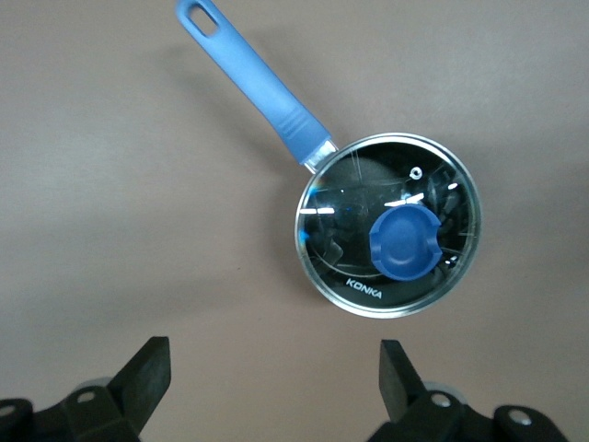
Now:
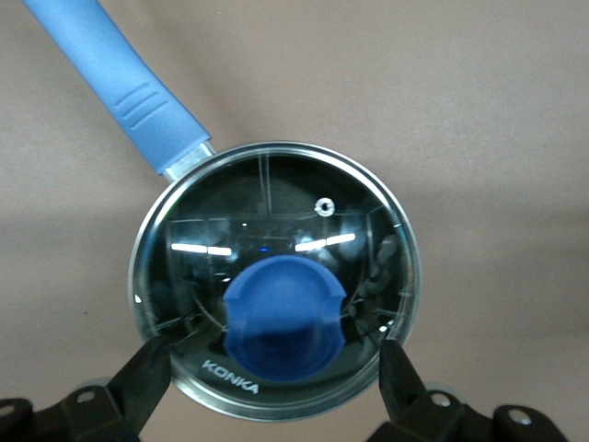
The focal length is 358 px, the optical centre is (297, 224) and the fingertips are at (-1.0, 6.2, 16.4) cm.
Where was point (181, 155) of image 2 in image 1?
[315, 150]
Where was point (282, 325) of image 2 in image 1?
[402, 246]
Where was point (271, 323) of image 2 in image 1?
[396, 246]
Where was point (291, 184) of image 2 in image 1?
[391, 161]
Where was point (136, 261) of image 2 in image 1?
[298, 222]
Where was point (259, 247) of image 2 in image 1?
[378, 203]
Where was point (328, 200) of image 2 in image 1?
[417, 168]
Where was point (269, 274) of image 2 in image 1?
[393, 216]
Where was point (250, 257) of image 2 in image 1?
[375, 209]
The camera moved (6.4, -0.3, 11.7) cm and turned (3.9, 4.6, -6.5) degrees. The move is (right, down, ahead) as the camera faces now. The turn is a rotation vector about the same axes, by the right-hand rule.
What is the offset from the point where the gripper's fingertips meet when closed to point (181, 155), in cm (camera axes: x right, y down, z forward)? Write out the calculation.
Match in image 1: (315, 150)
Lens distortion: small
Without the rotation = (315, 150) rotated by (-3.9, -4.6, 6.5) degrees = (293, 176)
Shift in x = 293 - 181 = 112 px
Pixels from centre = 293 - 297 = -4 px
Depth = (focal length * move right - pixels from centre * move ahead) / shift = (358 * 6.4 - (-4) * 11.7) / 112 = (2291.2 - (-46.8)) / 112 = 2338 / 112 = 20.9 cm
Right of the camera = (x - centre x) * depth / focal length = (181 - 297) * 20.9 / 358 = -6.8 cm
Down from the camera = (y - centre y) * depth / focal length = (155 - 224) * 20.9 / 358 = -4.0 cm
From the fingertips = (right, down, depth) - fingertips = (-6.8, -4.0, 20.9) - (-1.0, 6.2, 16.4) = (-5.8, -10.2, 4.5) cm
Between the fingers? no
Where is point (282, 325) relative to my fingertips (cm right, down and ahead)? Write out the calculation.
Match in image 1: (402, 246)
Lens distortion: small
Without the rotation = (402, 246) rotated by (-3.9, -4.6, 6.5) degrees = (368, 280)
Shift in x = 368 - 282 = 86 px
Pixels from centre = 368 - 297 = 71 px
Depth = (focal length * move right - pixels from centre * move ahead) / shift = (358 * 6.4 - 71 * 11.7) / 86 = (2291.2 - 830.7) / 86 = 1460.5 / 86 = 17.0 cm
Right of the camera = (x - centre x) * depth / focal length = (282 - 297) * 17.0 / 358 = -0.7 cm
Down from the camera = (y - centre y) * depth / focal length = (325 - 224) * 17.0 / 358 = 4.8 cm
From the fingertips = (right, down, depth) - fingertips = (-0.7, 4.8, 17.0) - (-1.0, 6.2, 16.4) = (0.3, -1.4, 0.6) cm
Between the fingers? maybe
